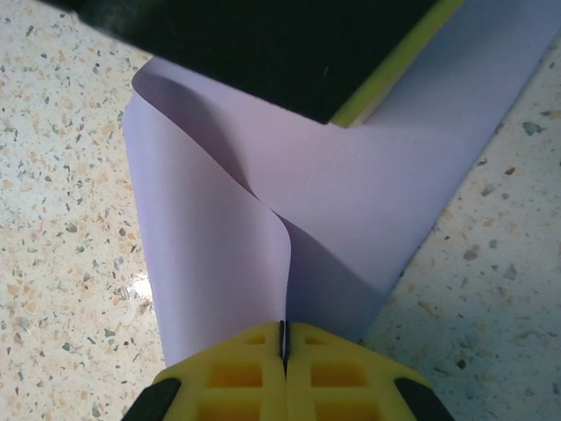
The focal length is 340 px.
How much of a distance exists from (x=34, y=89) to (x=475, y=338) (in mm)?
164

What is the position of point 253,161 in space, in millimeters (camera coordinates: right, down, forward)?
(-8, -15, 101)

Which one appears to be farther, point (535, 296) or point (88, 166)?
point (88, 166)

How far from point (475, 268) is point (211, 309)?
0.072 m

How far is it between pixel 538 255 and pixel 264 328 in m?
0.069

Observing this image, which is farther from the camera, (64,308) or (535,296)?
(64,308)

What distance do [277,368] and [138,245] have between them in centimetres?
6.6

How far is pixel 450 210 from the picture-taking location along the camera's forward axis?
0.289 feet

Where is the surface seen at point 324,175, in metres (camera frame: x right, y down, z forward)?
(0.012, -0.011, 0.095)

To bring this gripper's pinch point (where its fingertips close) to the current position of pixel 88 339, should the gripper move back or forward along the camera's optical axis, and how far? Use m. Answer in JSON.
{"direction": "forward", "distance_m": 0.020}

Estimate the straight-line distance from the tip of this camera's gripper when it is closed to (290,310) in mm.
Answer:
8

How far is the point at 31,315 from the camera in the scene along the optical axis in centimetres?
11.9

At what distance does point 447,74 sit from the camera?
8.8 centimetres

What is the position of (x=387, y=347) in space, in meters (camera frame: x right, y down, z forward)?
(0.028, 0.035, 0.090)

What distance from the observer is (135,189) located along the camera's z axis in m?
0.111

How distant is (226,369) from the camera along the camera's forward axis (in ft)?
0.231

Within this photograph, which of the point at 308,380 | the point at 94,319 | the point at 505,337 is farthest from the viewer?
the point at 94,319

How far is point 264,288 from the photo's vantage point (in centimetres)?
9.8

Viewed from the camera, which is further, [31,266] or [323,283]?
[31,266]

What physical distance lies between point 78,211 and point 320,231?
8.3 centimetres

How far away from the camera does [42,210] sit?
0.120 m

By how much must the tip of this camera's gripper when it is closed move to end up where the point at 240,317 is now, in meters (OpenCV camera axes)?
(-0.013, -0.005, 0.006)

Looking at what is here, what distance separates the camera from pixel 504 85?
0.086m

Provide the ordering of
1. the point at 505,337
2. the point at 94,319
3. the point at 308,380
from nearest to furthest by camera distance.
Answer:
the point at 308,380
the point at 505,337
the point at 94,319

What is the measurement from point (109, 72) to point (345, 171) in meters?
0.088

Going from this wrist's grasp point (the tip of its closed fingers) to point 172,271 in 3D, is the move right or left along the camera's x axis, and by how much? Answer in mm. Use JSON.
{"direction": "left", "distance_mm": 34}

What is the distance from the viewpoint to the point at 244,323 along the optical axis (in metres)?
0.099
